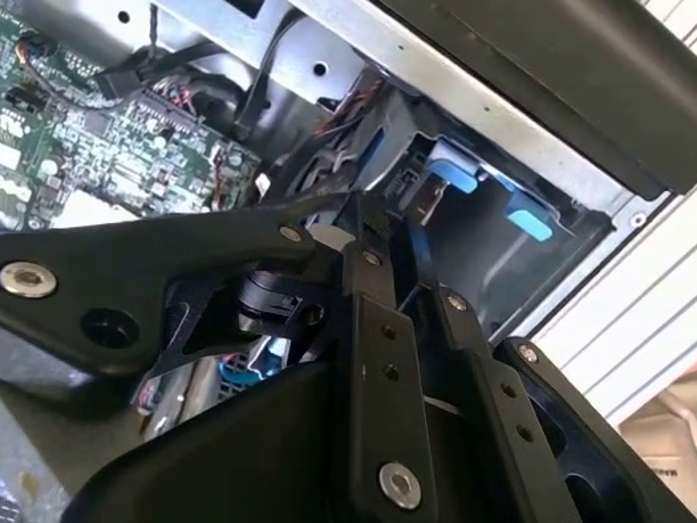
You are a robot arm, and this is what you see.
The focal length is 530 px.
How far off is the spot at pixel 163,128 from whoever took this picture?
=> approx. 287 mm
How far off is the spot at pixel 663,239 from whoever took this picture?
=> approx. 358 mm
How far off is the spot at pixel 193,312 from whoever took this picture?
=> approx. 94 mm
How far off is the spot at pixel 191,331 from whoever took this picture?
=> approx. 97 mm
